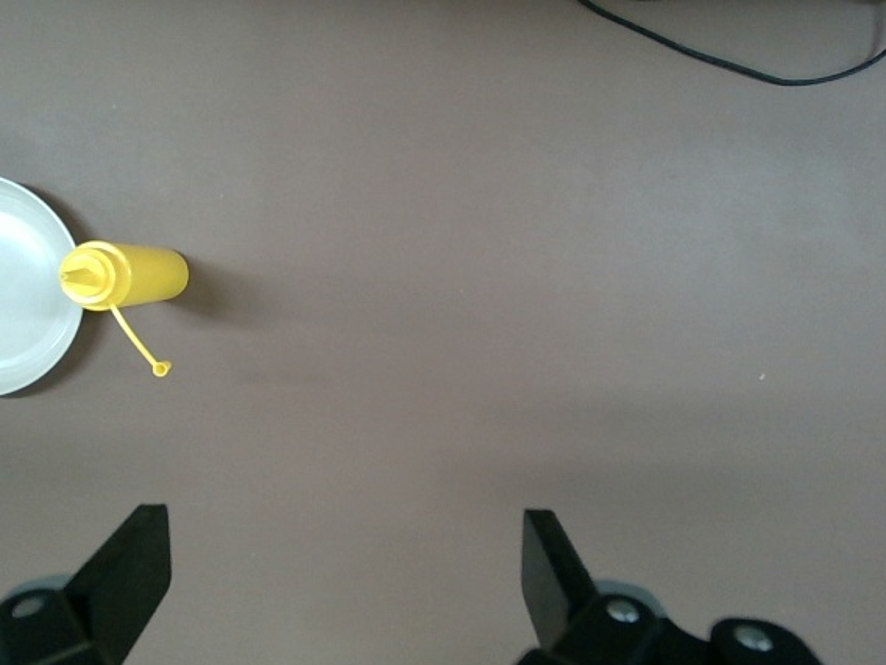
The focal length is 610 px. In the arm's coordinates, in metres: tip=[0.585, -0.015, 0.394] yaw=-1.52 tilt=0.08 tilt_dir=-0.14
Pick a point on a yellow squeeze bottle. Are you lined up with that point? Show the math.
Yellow squeeze bottle: pixel (111, 277)
Going straight down, the gripper lands at: (369, 351)
Offset right in the image ≈ -0.170 m
Offset up in the image ≈ 0.070 m
Image right, in the arm's axes = (cos(yaw), sin(yaw)) = (cos(-1.52), sin(-1.52)) = (0.051, -0.999)
Image up, in the arm's axes = (-sin(yaw), cos(yaw)) = (0.999, 0.051)
Move = offset right × image right + offset up × image up = -0.170 × (0.051, -0.999) + 0.070 × (0.999, 0.051) = (0.061, 0.173) m
New position = tip + move = (0.585, -0.015) + (0.061, 0.173) = (0.646, 0.158) m
Distance to move = √(0.061² + 0.173²) = 0.183 m
Lined up (within 0.02 m)? 0.183 ≥ 0.02, so no
